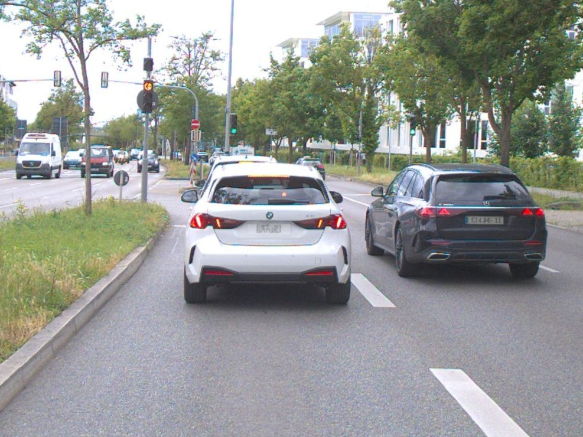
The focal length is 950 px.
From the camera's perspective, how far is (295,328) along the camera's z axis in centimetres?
882

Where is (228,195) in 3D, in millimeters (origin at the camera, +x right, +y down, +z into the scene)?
(-645, -228, 9821)

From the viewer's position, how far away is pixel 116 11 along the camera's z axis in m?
18.8

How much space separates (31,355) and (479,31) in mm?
17970

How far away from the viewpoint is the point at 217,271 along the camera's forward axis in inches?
384

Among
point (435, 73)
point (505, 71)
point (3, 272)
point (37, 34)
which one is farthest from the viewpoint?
point (435, 73)

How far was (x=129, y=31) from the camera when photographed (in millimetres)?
18335

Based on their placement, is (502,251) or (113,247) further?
(113,247)

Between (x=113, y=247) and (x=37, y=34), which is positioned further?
(x=37, y=34)

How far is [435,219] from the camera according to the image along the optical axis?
453 inches

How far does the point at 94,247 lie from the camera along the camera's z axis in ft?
44.3

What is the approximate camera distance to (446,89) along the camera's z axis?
134 ft

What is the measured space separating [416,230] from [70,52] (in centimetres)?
968

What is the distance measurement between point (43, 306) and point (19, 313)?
1.05 ft

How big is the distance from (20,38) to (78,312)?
1215cm

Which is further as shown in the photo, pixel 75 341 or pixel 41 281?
pixel 41 281

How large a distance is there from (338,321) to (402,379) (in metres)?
2.40

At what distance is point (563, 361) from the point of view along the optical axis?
24.9ft

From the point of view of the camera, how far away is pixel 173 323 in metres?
9.06

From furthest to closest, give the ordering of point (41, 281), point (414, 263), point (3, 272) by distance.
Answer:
point (414, 263) > point (3, 272) > point (41, 281)

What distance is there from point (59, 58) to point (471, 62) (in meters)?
20.2

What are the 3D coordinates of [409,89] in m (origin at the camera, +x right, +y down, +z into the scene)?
(5.08, -5.32, 41.13)

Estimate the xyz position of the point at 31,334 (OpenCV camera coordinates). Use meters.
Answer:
(-2.02, 0.86, 7.44)
